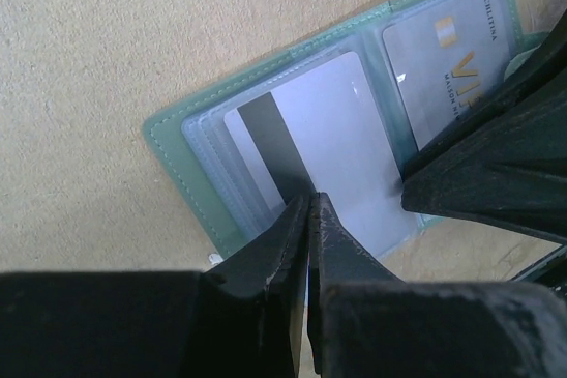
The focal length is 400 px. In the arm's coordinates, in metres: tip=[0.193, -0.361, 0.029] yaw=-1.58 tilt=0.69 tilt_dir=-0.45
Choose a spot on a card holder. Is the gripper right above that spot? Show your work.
Card holder: at (330, 115)
Where the gripper would land: (301, 192)
Offset right in the image: about 0.012 m
Offset up in the image: about 0.030 m
Image right, in the arm's axes = (cos(yaw), sin(yaw)) = (cos(-1.58), sin(-1.58)) = (-0.009, -1.000)
Image up, in the arm's axes = (-sin(yaw), cos(yaw)) = (1.000, -0.009)
Move = offset right * image right + offset up * image up = 0.012 * (-0.009, -1.000) + 0.030 * (1.000, -0.009) = (0.030, -0.012) m
Target = tip + move = (0.193, -0.361) + (0.030, -0.012) = (0.223, -0.373) m
Length of the move = sqrt(0.030^2 + (-0.012)^2) = 0.032 m
Lined up (within 0.02 m)? 0.032 >= 0.02, so no
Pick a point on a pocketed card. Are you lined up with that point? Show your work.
Pocketed card: at (449, 48)
Where the gripper would land: (301, 192)
Offset right in the image: about 0.066 m
Offset up in the image: about 0.056 m
Image right, in the arm's axes = (cos(yaw), sin(yaw)) = (cos(-1.58), sin(-1.58)) = (-0.009, -1.000)
Image up, in the arm's axes = (-sin(yaw), cos(yaw)) = (1.000, -0.009)
Move = offset right * image right + offset up * image up = 0.066 * (-0.009, -1.000) + 0.056 * (1.000, -0.009) = (0.055, -0.067) m
Target = tip + move = (0.193, -0.361) + (0.055, -0.067) = (0.248, -0.428) m
Length of the move = sqrt(0.055^2 + (-0.067)^2) = 0.087 m
Lined up (within 0.02 m)? 0.087 >= 0.02, so no
